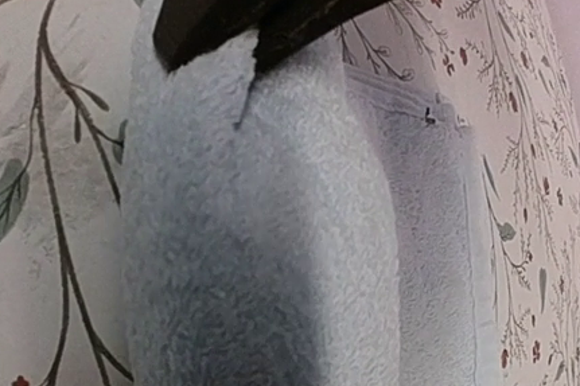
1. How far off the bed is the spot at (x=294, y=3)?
About 5.0 cm.
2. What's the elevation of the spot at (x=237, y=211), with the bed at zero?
About 3.6 cm.
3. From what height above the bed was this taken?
About 10.3 cm.
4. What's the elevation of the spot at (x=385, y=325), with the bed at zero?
About 4.4 cm.
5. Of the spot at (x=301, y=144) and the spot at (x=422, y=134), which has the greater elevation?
The spot at (x=301, y=144).
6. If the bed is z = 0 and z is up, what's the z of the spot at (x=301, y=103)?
About 4.2 cm.
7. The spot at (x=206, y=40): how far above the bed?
About 3.7 cm.
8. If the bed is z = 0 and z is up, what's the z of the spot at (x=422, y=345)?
About 0.0 cm.
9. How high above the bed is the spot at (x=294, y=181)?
About 4.1 cm.
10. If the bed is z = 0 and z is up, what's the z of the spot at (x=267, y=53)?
About 4.2 cm.
